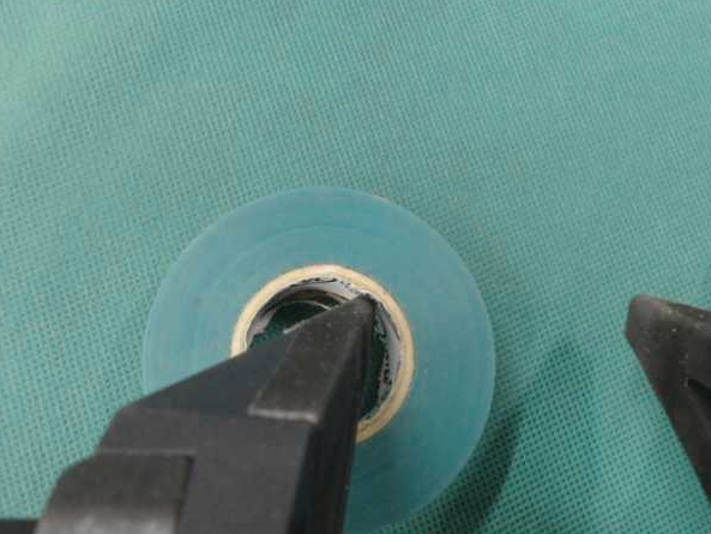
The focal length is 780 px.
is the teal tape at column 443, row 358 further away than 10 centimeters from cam Yes.
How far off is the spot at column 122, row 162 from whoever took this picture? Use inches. About 7.0 inches.
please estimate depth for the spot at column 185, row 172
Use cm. About 17.8 centimeters.
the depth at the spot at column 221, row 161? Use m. About 0.180 meters.
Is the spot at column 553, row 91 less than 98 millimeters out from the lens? No.
